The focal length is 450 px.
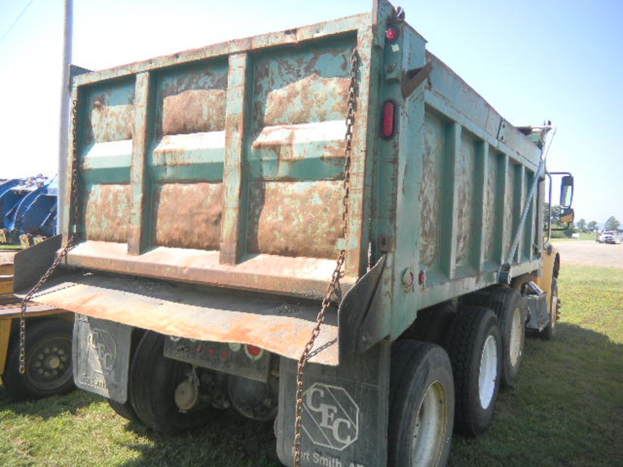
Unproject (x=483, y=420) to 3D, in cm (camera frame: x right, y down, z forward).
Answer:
(136, 148, 357)

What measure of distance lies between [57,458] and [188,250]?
1.77 metres

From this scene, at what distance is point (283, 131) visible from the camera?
2.47 metres

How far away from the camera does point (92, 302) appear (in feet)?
9.70

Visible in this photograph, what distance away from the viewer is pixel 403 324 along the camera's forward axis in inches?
91.1

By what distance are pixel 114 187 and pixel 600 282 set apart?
15.5 meters

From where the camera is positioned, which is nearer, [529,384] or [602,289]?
[529,384]

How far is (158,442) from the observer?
335 cm

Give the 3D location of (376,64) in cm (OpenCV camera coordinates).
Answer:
(32, -83, 220)

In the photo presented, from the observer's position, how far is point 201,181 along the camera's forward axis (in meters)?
2.80

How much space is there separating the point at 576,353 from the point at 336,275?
17.8ft

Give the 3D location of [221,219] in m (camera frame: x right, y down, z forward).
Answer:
(-0.53, -0.09, 2.65)

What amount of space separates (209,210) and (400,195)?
46.1 inches

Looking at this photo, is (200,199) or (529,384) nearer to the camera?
(200,199)

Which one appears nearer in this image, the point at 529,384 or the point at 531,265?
the point at 529,384

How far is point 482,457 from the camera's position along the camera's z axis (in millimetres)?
3250

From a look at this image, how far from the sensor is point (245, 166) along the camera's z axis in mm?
2570

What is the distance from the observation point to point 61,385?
4211 mm

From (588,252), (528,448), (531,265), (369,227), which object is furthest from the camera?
(588,252)

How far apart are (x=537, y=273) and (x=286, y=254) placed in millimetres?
5164

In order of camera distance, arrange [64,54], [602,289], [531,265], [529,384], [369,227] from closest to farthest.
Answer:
1. [369,227]
2. [529,384]
3. [531,265]
4. [64,54]
5. [602,289]

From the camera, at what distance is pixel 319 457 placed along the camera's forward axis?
7.66ft

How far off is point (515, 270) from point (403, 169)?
3226mm
